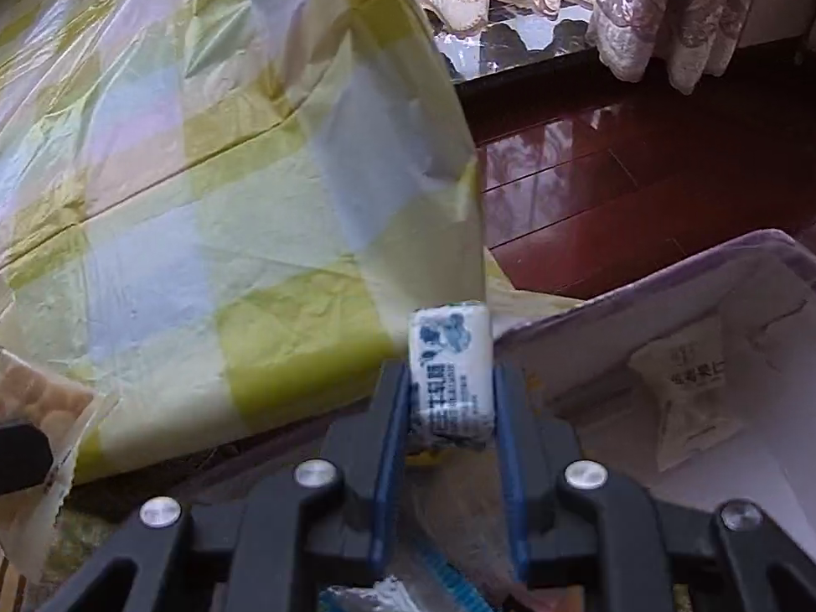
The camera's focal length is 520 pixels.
Let's figure out how wide the small blue-and-white wrapped candy at (451, 374) is. Report lengths in centimetres.
Answer:
~1.9 cm
Next: the small blue-and-white wrapped candy at (451, 374) or the pale packet at (684, 394), which is closer to the camera?
Answer:
The small blue-and-white wrapped candy
